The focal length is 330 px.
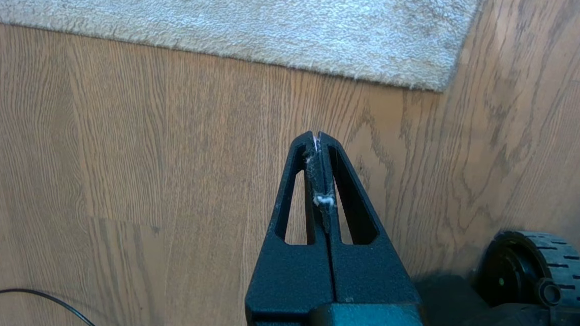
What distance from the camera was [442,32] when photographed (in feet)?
1.243

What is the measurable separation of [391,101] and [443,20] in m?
0.111

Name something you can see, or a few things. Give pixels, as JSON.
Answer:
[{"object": "thin black cable", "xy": [39, 293]}]

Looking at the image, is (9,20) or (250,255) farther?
(250,255)

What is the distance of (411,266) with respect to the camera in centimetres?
54.8

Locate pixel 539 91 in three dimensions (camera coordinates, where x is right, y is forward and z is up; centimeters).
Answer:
(32.1, 42.1, 9.2)

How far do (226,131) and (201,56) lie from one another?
4.06 inches

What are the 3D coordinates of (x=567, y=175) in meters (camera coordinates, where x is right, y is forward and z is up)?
(0.396, 0.469, -0.018)

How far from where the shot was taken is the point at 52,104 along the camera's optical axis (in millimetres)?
457

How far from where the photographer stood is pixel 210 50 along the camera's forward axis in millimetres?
405

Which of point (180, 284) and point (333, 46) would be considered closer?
point (333, 46)

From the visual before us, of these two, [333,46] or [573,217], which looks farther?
[573,217]

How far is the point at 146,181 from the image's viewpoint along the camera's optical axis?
0.497 metres

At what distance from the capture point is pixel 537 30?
39.2 centimetres

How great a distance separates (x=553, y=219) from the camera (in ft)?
1.641

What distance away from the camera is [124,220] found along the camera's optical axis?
21.00 inches

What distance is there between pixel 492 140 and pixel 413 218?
0.157 meters

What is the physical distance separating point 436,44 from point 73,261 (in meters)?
0.671
